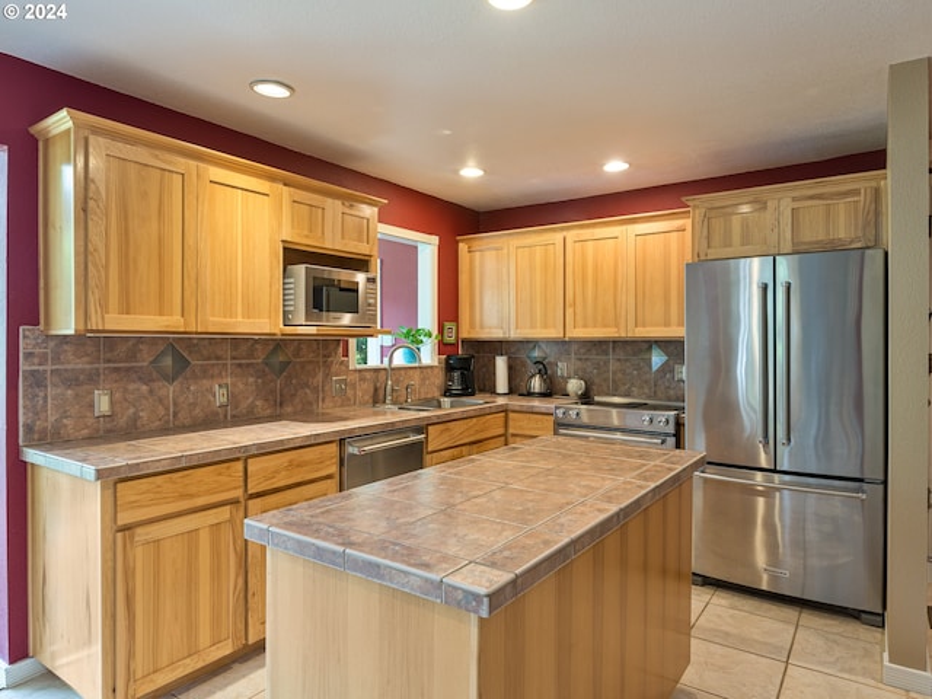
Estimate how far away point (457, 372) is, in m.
4.69
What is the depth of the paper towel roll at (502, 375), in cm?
488.3
